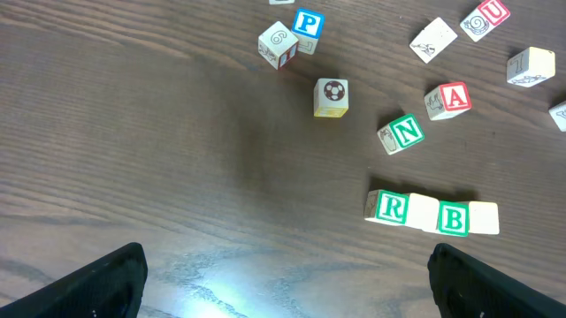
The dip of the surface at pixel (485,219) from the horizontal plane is 0 degrees.
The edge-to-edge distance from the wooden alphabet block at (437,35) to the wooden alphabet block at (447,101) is 38 mm.
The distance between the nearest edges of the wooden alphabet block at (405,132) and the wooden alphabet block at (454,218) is 60 mm.
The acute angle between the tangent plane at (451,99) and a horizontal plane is 2 degrees.
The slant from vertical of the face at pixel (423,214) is 88 degrees.
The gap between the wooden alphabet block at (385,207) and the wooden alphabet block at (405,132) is 43 mm.
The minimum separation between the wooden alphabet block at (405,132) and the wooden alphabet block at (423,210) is 42 mm.
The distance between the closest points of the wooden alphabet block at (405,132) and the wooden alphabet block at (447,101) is 32 mm.
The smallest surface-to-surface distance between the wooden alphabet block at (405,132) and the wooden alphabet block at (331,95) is 43 mm.
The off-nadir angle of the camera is 12 degrees.
